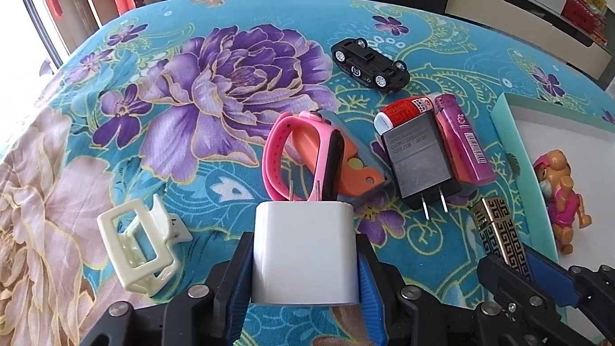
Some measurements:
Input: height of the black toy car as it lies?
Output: approx. 2.5 cm
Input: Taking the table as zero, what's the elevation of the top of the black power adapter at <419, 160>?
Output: approx. 3.7 cm
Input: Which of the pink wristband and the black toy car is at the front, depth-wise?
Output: the pink wristband
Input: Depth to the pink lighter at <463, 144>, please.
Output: approx. 17.0 cm
